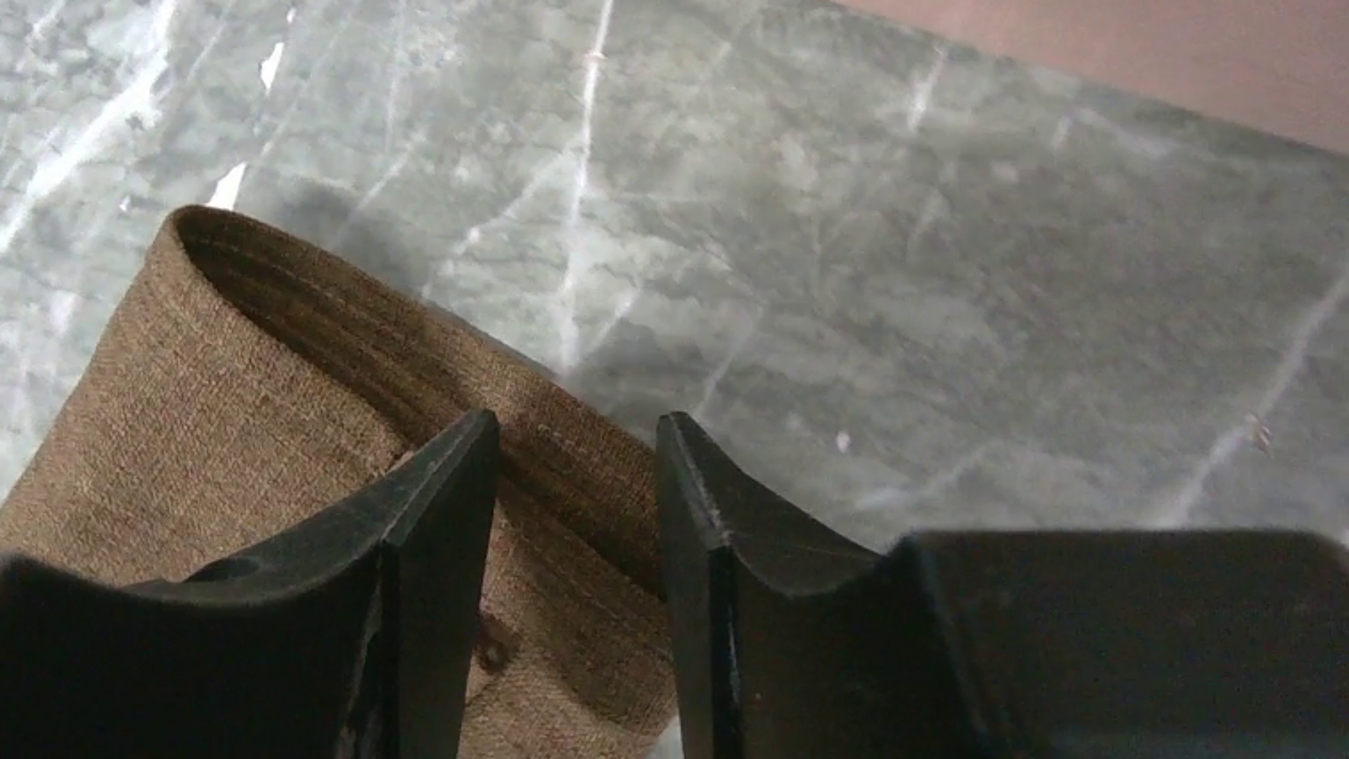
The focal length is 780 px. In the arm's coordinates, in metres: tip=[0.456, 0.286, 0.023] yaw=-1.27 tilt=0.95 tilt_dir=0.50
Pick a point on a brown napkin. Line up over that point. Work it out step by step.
Brown napkin: at (275, 373)
Where the gripper would land: (577, 430)
Offset right in the picture ≈ -0.057 m
Offset up in the picture ≈ 0.011 m
Picture right, in the arm's axes = (cos(yaw), sin(yaw)) = (cos(-1.27), sin(-1.27)) = (0.296, -0.955)
Picture up, in the arm's axes = (-sin(yaw), cos(yaw)) = (0.955, 0.296)
Move = offset right * picture right + offset up * picture up = -0.057 * (0.296, -0.955) + 0.011 * (0.955, 0.296) = (-0.006, 0.058) m
New position = tip + move = (0.456, 0.286) + (-0.006, 0.058) = (0.450, 0.344) m
Length of the move = sqrt((-0.006)^2 + 0.058^2) = 0.058 m
Lined up to begin with (within 0.02 m)? 0.058 >= 0.02, so no
